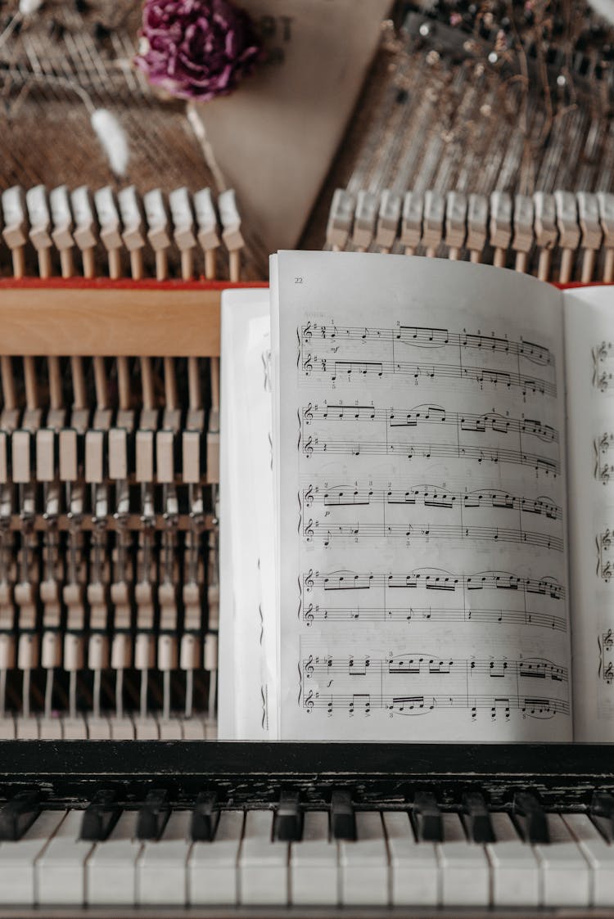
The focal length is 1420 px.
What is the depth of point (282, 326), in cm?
86.6
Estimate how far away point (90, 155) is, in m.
1.128
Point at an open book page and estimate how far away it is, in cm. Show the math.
Position in the image: (418, 502)
Opposite edges: (404, 259), (433, 737)
Size in the image = √((433 − 404)² + (737 − 259)²) = 479 px
Real size ≈ 28.9 cm
Depth = focal length × real size ÷ size in the image = 1420 × 28.9 ÷ 479 = 85.7 cm
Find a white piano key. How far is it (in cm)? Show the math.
Position in the image: (365, 863)
Opposite edges: (360, 904), (368, 811)
Size in the image = √((368 − 360)² + (904 − 811)²) = 93 px
Real size ≈ 4.8 cm
Depth = focal length × real size ÷ size in the image = 1420 × 4.8 ÷ 93 = 73.3 cm
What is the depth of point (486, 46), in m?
1.127
